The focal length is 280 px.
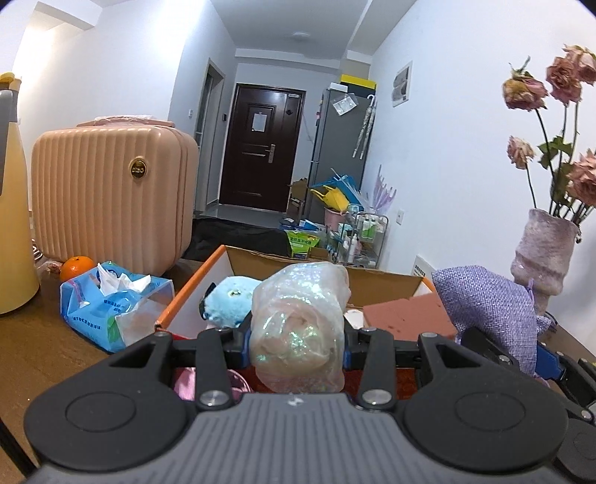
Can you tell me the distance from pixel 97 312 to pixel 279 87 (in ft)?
15.031

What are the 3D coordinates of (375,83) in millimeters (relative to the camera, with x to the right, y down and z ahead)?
(871, -1825, 2613)

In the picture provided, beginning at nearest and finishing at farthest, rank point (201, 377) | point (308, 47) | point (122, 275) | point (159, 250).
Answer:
point (201, 377) → point (122, 275) → point (159, 250) → point (308, 47)

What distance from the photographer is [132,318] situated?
0.242 metres

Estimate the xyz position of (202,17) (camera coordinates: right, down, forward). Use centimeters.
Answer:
(-99.9, -245.3, 206.4)

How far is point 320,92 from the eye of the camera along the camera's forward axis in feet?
13.073

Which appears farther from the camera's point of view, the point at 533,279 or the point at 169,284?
the point at 533,279

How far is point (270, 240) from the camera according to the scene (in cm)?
115.2

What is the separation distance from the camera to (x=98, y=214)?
33.0 centimetres

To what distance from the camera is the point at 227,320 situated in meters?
0.228

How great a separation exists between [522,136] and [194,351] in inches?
41.78

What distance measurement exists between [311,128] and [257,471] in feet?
15.140

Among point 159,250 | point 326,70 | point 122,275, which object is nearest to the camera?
point 122,275

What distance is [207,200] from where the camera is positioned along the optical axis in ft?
13.517

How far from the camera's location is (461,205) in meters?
1.052

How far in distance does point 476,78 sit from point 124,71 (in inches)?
115.69

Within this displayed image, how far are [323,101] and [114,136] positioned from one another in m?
2.742

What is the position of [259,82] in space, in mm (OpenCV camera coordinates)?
(-608, -2704, 3920)

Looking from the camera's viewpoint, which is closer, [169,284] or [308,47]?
[169,284]

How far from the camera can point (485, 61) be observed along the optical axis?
79.7 centimetres

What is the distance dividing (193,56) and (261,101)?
1.920 meters

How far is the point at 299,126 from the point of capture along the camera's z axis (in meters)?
4.200

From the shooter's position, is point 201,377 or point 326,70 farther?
point 326,70
